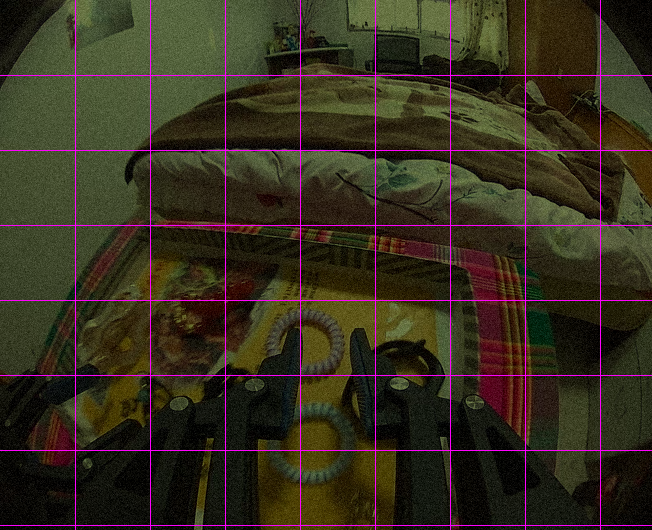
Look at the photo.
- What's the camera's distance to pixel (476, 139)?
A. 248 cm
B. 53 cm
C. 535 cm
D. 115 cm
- B. 53 cm
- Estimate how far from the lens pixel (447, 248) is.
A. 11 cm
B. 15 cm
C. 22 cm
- C. 22 cm
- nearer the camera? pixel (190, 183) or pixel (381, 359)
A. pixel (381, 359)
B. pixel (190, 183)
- A. pixel (381, 359)
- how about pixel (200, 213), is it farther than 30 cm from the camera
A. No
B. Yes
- B. Yes
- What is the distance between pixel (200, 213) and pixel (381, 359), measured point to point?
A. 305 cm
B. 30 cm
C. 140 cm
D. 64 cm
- D. 64 cm
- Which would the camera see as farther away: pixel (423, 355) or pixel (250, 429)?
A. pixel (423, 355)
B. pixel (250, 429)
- A. pixel (423, 355)
